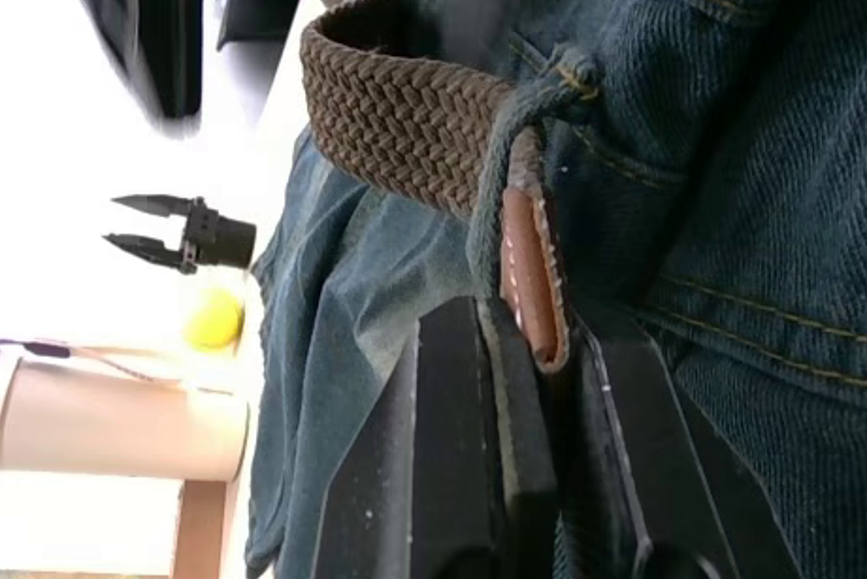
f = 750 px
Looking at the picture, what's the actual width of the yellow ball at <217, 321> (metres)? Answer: 0.046 m
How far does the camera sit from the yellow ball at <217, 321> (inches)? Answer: 28.1 in
